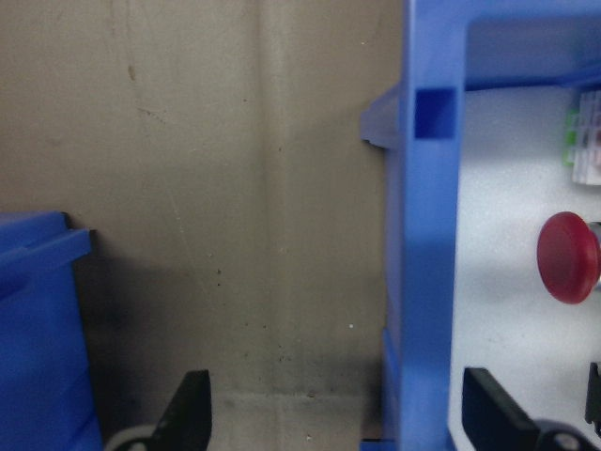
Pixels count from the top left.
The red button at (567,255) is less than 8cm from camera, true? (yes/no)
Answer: No.
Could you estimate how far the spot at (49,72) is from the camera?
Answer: I'd say 22.3cm.
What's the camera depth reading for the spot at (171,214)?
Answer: Roughly 23.5cm.
